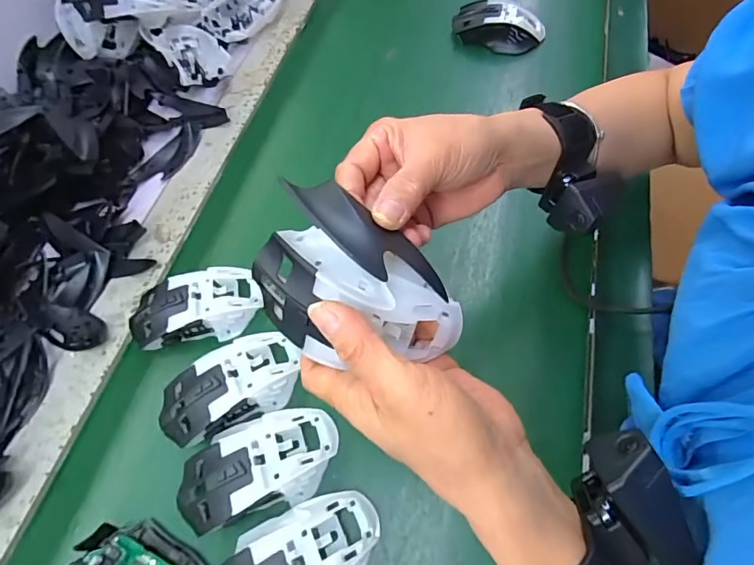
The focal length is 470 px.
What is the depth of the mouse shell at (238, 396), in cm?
38.0
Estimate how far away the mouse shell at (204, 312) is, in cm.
41.8
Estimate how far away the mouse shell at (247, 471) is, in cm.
35.0
